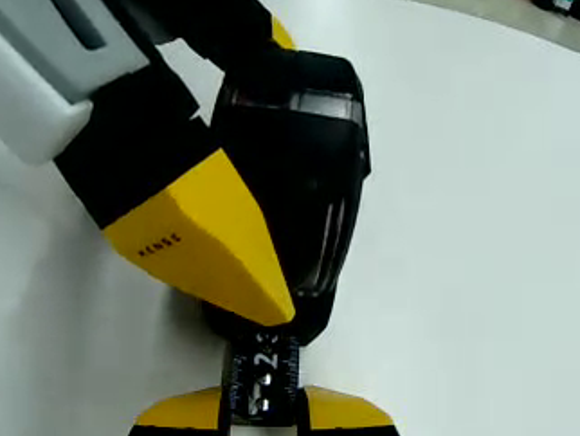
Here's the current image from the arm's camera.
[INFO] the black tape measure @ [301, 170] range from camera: 3.7 inches.
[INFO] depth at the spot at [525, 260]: 6.8 inches.
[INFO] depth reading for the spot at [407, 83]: 10.1 inches.
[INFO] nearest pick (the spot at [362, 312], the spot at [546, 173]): The spot at [362, 312].
